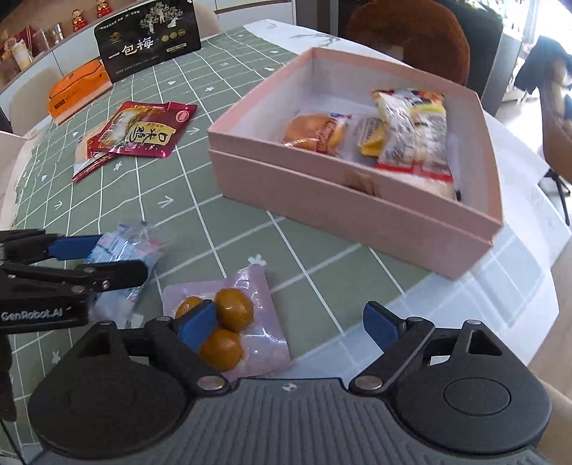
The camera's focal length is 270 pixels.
Input: Tell me how far into the scene the pink box @ [357, 214] sits, measured from the camera. Report lengths in millimetres. No need to be exact. Format: JSON
Output: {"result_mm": 163}
Input: Depth estimate for pixel [286, 44], please. Report lengths in millimetres. No need to be exact. Format: JSON
Output: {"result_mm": 432}
Input: Give me the difference in range between pixel [250, 18] and pixel [435, 185], the first being farther. Report lengths in millimetres. No need to be exact. Format: JSON
Output: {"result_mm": 818}
Input: What's the depth to pixel [183, 210] in millimetres? No need to be exact. Format: JSON
Output: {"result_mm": 214}
Input: Of the two, pixel [150, 107] and pixel [166, 204], which one is farther back? Format: JSON
Output: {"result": "pixel [150, 107]"}
Input: Could you estimate how far pixel [415, 290] is from the camera in millimetres? No need to be exact. Format: JSON
Output: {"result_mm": 168}
